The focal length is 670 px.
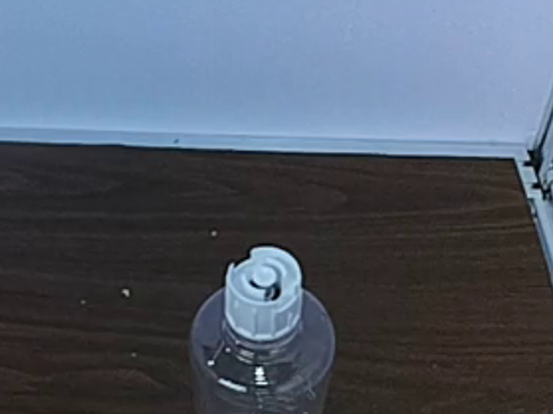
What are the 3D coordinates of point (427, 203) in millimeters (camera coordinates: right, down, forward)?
(127, -2, 561)

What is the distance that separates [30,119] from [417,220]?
368 millimetres

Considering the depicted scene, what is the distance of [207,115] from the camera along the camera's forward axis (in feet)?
1.983

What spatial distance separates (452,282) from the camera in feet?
1.649

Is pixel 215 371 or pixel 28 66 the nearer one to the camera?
pixel 215 371

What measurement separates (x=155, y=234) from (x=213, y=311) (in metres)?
0.232

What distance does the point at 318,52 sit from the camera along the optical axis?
0.555m

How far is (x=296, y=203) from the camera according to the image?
1.826ft

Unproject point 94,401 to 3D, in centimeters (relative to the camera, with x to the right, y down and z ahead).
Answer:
(-11.7, 13.1, 42.3)

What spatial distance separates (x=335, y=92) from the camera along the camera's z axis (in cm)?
58.3

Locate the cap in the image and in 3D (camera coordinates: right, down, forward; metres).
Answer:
(262,300), at (-0.005, 0.038, 0.271)

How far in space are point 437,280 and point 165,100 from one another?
28.3 cm

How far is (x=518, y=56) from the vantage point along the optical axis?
1.819 feet

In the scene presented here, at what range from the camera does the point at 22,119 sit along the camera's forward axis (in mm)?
610

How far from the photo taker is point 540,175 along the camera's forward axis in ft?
1.985

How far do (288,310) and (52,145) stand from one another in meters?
0.396

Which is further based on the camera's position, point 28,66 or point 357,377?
point 28,66

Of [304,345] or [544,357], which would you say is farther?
[544,357]
